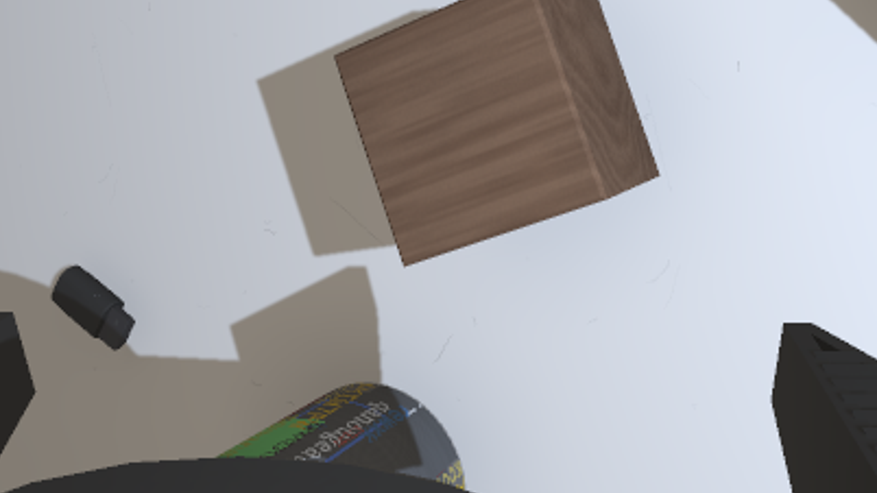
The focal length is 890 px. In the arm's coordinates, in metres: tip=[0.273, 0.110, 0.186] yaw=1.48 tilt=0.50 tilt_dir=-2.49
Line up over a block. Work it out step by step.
Block: pixel (496, 114)
Spot straight below the gripper: (655, 209)
Gap right in the picture ≈ -0.027 m
Gap up in the picture ≈ 0.029 m
Picture right, in the arm's axes = (cos(yaw), sin(yaw)) = (cos(1.48), sin(1.48)) = (0.091, 0.996)
Picture up, in the arm's axes = (-sin(yaw), cos(yaw)) = (-0.996, 0.091)
Move = gap right × picture right + gap up × picture up = -0.027 × (0.091, 0.996) + 0.029 × (-0.996, 0.091) = (-0.031, -0.024) m
New position = tip + move = (0.273, 0.110) + (-0.031, -0.024) = (0.242, 0.086) m
Length of the move = √((-0.031)² + (-0.024)²) = 0.039 m
Lined up already (within 0.02 m)? 0.039 ≥ 0.02, so no
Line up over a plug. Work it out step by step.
Plug: pixel (92, 306)
Spot straight below the gripper: (655, 209)
Gap right in the picture ≈ -0.206 m
Gap up in the picture ≈ -0.050 m
Picture right, in the arm's axes = (cos(yaw), sin(yaw)) = (cos(1.48), sin(1.48)) = (0.091, 0.996)
Picture up, in the arm's axes = (-sin(yaw), cos(yaw)) = (-0.996, 0.091)
Move = gap right × picture right + gap up × picture up = -0.206 × (0.091, 0.996) + (-0.050) × (-0.996, 0.091) = (0.031, -0.210) m
New position = tip + move = (0.273, 0.110) + (0.031, -0.210) = (0.304, -0.100) m
Length of the move = √(0.031² + (-0.210)²) = 0.212 m
Lined up already (within 0.02 m)? 0.212 ≥ 0.02, so no
